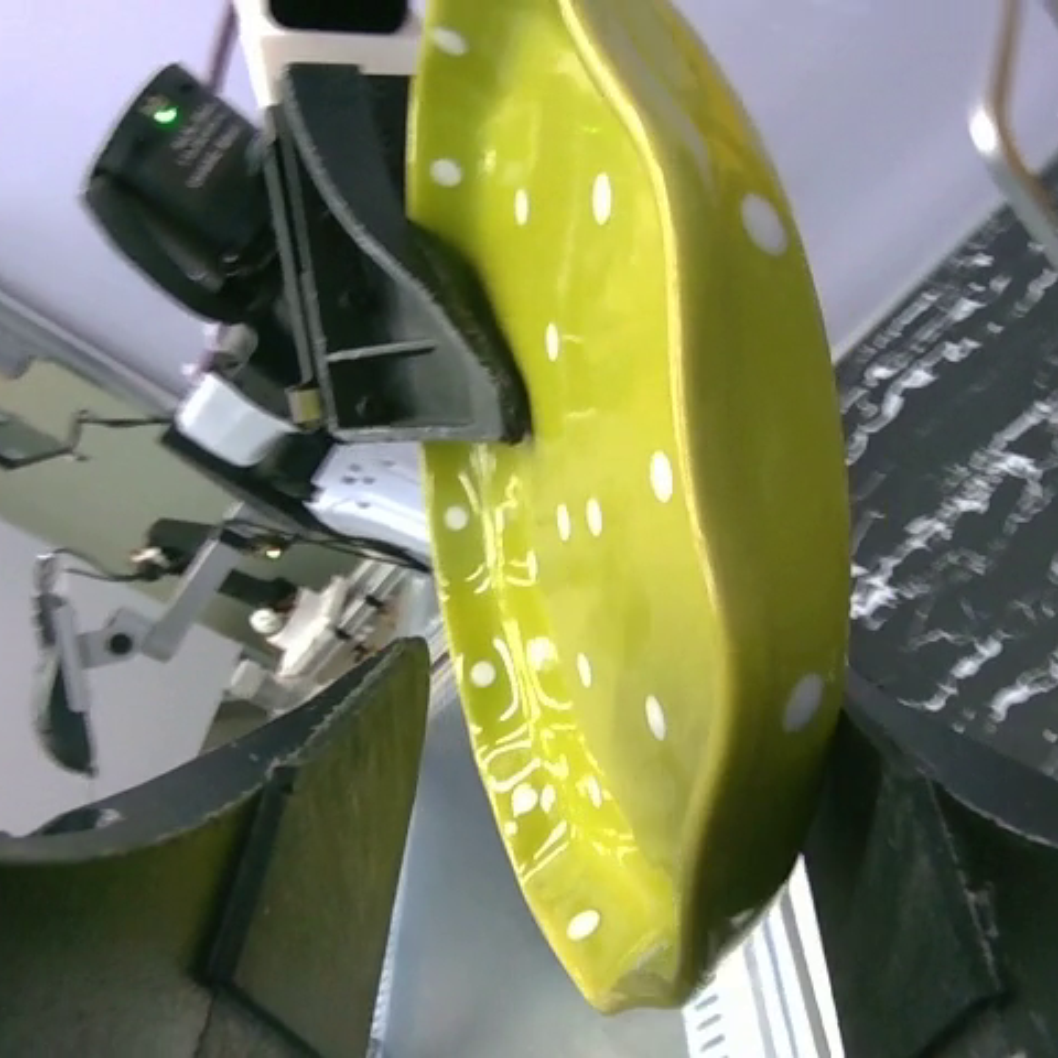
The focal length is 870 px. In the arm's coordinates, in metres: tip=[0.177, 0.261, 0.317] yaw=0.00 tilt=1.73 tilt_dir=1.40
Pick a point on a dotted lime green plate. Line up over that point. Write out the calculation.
Dotted lime green plate: at (721, 655)
Where the gripper would land: right of the picture
Gap right in the picture ≈ 0.040 m (measured parallel to the ground, though from here the point appears left of the landing spot)
Gap up in the picture ≈ -0.045 m
Picture right, in the arm's axes = (cos(yaw), sin(yaw)) = (cos(0.00), sin(0.00)) = (1.000, 0.000)
Picture up, in the arm's axes = (-sin(yaw), cos(yaw)) = (0.000, 1.000)
Move = gap right × picture right + gap up × picture up = 0.040 × (1.000, 0.000) + (-0.045) × (0.000, 1.000) = (0.040, -0.045) m
New position = tip + move = (0.177, 0.261) + (0.040, -0.045) = (0.217, 0.216) m
Length of the move = √(0.040² + (-0.045)²) = 0.060 m
Lined up already (within 0.02 m)? 0.060 ≥ 0.02, so no
